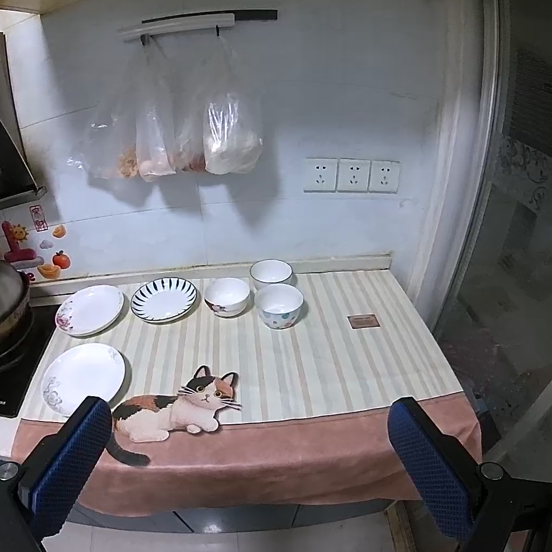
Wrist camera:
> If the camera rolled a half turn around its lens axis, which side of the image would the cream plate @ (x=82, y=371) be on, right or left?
right
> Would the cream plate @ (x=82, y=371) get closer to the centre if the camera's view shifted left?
yes
